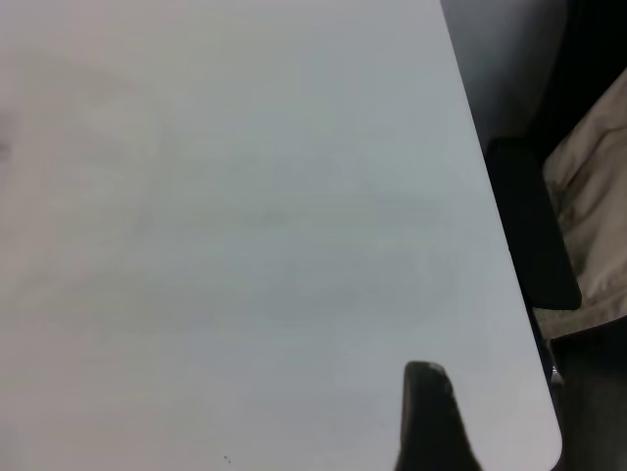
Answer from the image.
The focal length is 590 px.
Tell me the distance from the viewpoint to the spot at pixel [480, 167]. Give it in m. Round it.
Approx. 0.57 metres

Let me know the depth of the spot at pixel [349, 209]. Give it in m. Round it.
Approx. 0.54 metres

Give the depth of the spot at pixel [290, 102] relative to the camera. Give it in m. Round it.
Approx. 0.60 metres

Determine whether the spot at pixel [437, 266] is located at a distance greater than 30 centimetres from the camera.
Yes

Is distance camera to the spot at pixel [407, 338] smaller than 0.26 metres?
No

